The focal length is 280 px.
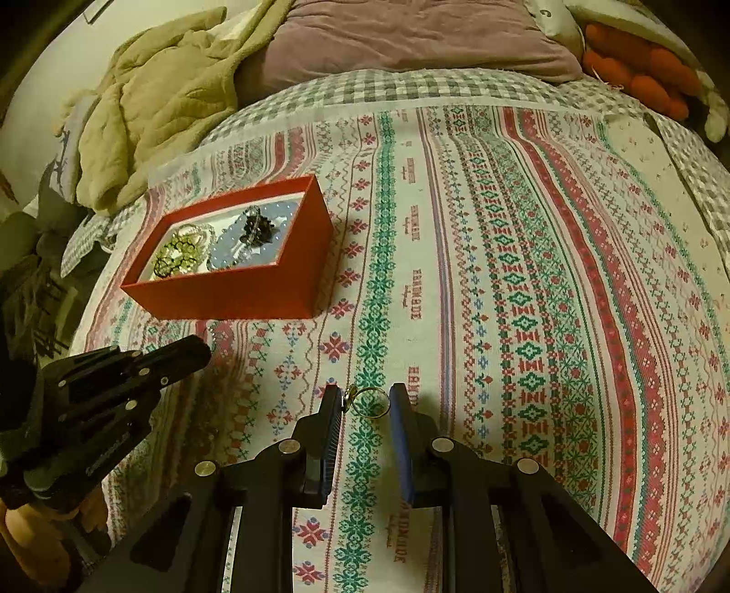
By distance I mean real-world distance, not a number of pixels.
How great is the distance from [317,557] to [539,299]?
20.4 cm

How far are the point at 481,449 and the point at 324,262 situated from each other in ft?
0.556

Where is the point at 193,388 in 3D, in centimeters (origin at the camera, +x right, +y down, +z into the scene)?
(-13.4, 5.2, 18.4)

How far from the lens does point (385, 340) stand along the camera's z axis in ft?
0.553

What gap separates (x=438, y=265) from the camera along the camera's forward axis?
0.611 feet

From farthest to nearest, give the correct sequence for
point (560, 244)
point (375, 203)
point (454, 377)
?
point (375, 203)
point (560, 244)
point (454, 377)

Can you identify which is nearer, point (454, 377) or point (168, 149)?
point (454, 377)

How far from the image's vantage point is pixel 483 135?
271mm

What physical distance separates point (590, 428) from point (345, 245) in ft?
0.708

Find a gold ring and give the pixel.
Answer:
(372, 403)

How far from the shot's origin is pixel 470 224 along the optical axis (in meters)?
0.198

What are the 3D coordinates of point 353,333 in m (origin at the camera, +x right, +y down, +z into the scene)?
(-0.008, 0.008, 0.176)

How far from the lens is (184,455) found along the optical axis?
0.157 metres

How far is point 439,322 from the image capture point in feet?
0.542

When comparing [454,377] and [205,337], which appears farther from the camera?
[205,337]

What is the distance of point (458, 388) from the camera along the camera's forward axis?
14.5 centimetres

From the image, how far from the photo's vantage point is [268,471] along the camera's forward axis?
6.4cm

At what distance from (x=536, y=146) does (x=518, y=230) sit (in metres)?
0.152
